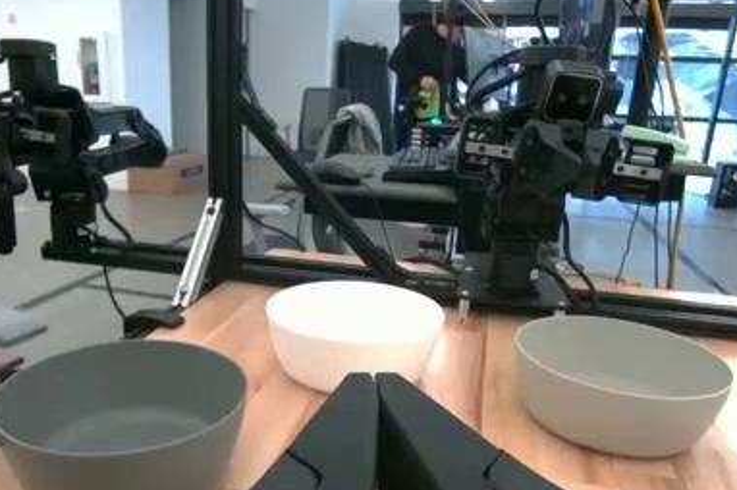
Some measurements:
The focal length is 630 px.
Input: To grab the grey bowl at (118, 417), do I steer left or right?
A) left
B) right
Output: A)
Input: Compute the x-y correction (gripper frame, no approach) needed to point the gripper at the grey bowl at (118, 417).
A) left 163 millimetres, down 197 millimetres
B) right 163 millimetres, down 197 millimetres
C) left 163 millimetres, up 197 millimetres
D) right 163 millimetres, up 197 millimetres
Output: A)
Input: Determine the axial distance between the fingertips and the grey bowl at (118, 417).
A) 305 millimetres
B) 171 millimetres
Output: A)
